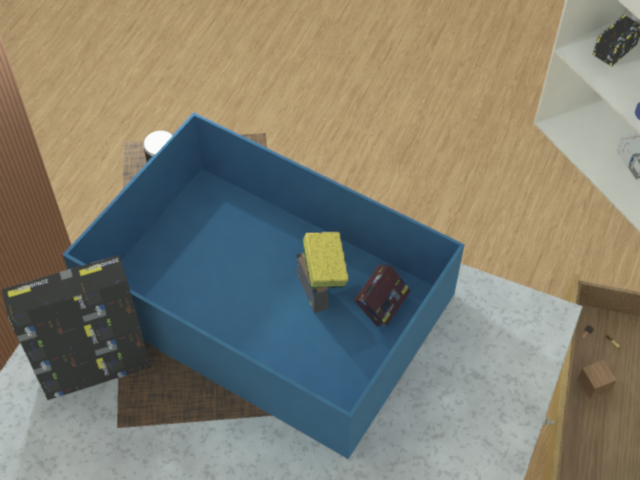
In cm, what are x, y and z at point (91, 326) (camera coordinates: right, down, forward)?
(-38.3, 14.5, 174.7)

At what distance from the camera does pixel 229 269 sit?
2046 millimetres

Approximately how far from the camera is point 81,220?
3023mm

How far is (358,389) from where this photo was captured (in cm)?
189.7

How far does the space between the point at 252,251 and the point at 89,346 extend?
41.3cm

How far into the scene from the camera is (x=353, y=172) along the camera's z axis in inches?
123.11

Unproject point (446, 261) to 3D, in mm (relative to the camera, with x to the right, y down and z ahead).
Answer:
(235, 40, 1939)

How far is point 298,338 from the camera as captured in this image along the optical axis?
1.958 m

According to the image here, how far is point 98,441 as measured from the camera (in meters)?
1.844

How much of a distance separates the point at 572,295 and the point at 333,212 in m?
0.630

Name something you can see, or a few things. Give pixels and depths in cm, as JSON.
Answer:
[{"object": "box", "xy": [78, 327], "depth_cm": 173.6}]

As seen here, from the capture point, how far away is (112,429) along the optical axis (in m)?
1.857

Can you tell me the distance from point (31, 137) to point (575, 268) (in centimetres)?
151.6

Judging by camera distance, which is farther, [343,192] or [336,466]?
[343,192]

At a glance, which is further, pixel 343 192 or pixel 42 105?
pixel 42 105

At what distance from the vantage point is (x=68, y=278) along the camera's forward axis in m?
1.684

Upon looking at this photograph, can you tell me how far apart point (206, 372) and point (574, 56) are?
1601 mm

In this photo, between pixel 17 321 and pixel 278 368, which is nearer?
pixel 17 321
